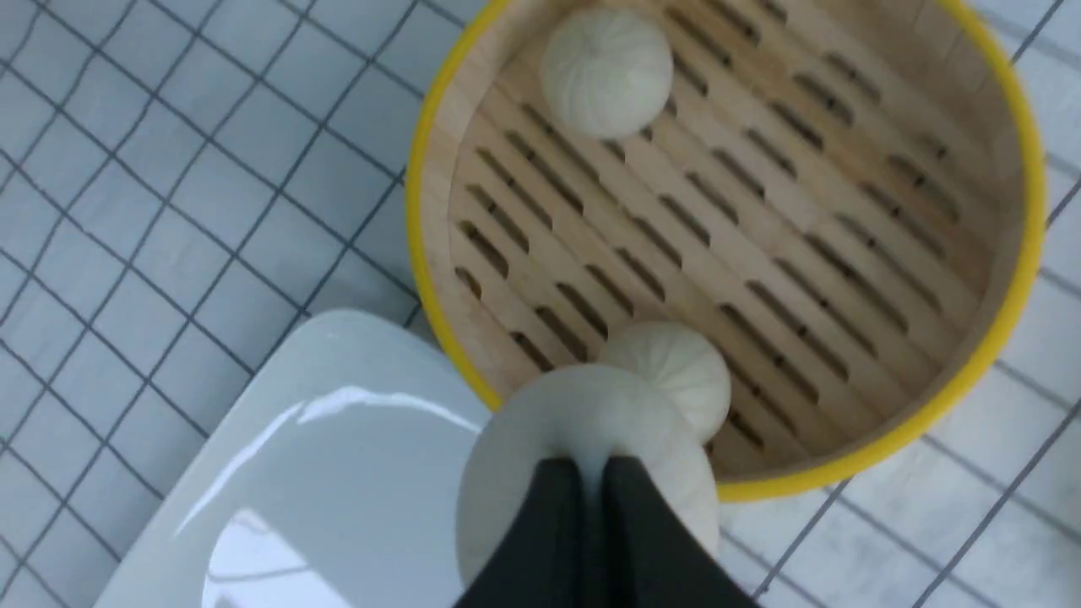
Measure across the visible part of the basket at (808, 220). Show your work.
Actual size ≈ 21.2 cm
Edge pixels: (410, 250), (1038, 250)
Size in the image = 1038 - 410 = 628 px
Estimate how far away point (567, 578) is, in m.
0.084
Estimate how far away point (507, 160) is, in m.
0.329
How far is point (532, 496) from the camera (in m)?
0.101
